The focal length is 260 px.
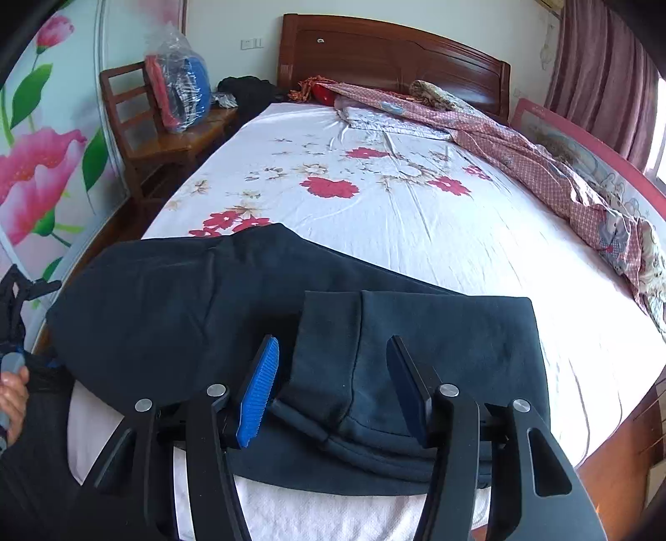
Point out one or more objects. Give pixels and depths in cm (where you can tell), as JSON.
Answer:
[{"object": "wooden headboard", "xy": [396, 54]}, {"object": "bed", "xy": [375, 208], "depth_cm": 42.5}, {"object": "dark blue pants", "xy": [175, 316], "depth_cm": 22.0}, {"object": "wooden chair", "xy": [158, 133], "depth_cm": 89.7}, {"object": "pink patterned quilt", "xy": [541, 167], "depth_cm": 61.3}]

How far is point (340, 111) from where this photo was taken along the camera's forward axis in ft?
3.310

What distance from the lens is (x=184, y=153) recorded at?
2.454 ft

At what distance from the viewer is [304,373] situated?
16.6 cm

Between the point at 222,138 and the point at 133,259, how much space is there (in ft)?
3.356

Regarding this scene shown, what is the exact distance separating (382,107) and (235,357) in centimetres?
119.5

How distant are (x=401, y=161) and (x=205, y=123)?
981mm

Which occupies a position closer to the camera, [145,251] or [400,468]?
[400,468]

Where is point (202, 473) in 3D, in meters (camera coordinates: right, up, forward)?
(-0.031, -0.046, 0.041)

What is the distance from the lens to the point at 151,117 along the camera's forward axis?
81.5 centimetres

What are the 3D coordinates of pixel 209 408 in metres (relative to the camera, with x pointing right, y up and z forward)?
(-0.038, -0.039, 0.064)

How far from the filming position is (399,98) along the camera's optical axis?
44.24 inches

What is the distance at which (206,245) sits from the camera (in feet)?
0.947

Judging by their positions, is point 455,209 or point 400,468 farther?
point 455,209

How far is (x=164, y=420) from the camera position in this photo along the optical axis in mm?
61

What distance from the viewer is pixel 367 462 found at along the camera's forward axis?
152 millimetres

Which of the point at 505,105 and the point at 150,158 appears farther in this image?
the point at 505,105

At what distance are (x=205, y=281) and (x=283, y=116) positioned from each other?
88.7 cm
